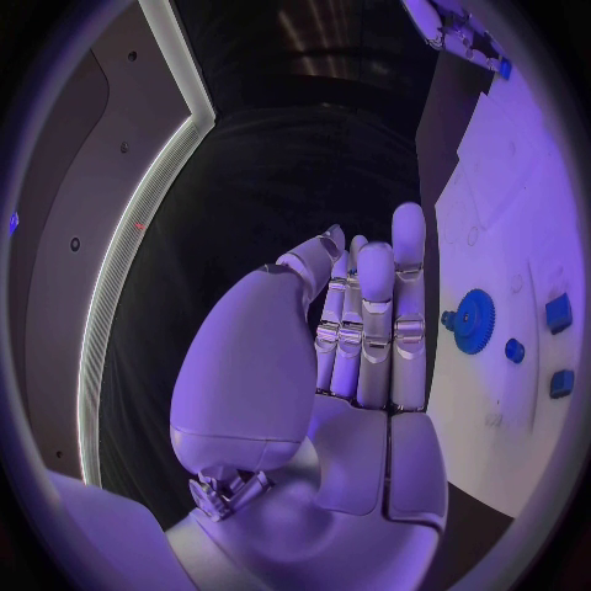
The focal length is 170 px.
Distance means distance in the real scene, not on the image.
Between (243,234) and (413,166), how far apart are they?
32.09 inches

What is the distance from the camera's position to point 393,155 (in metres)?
0.606

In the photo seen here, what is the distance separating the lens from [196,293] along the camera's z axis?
27.48 inches

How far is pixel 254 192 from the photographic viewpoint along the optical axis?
2.446 feet

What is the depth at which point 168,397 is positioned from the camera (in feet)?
2.066

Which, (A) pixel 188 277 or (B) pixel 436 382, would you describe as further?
(A) pixel 188 277

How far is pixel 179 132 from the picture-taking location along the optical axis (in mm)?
1101

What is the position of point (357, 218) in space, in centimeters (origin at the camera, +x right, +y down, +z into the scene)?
(22.3, -23.3, 57.9)

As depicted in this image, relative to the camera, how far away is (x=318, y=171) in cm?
67.9

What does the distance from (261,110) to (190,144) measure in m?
0.816

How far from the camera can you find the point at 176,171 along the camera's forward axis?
1194mm

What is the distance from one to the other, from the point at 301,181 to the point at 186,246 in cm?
67.3

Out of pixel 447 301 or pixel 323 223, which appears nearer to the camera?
pixel 447 301

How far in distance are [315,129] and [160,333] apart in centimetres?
124.2

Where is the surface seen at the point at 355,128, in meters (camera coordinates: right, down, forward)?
(0.308, -0.723, 0.700)

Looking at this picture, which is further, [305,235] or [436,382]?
[305,235]

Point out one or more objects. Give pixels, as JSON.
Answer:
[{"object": "blue gear", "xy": [472, 323]}]

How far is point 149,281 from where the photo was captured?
2.804ft
